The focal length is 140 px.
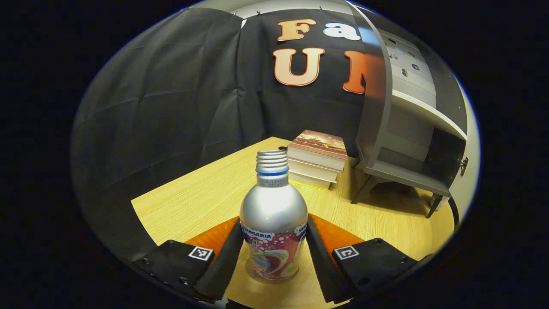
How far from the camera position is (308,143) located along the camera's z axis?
0.406 metres

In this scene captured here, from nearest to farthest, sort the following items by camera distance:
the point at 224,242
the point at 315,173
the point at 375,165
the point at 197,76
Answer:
1. the point at 224,242
2. the point at 375,165
3. the point at 315,173
4. the point at 197,76

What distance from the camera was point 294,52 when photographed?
57.9 centimetres

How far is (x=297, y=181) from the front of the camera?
429mm

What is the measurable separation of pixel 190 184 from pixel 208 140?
0.475 meters

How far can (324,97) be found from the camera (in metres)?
0.622

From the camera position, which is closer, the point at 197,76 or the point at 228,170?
the point at 228,170

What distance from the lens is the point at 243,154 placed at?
58.2cm

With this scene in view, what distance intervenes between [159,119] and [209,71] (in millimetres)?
436

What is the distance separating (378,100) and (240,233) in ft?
1.311

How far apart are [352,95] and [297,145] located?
483mm

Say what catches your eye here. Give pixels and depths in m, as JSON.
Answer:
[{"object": "bottle", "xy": [274, 214], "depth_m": 0.098}]

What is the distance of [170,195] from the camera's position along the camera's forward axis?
294 mm

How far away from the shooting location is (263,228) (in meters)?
0.095

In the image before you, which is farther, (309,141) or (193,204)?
(309,141)

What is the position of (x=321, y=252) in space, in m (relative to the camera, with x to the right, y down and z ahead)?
(0.035, 0.082, 0.072)

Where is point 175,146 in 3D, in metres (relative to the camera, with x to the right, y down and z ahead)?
(-0.541, -0.051, 0.605)

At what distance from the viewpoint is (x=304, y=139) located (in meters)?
0.444
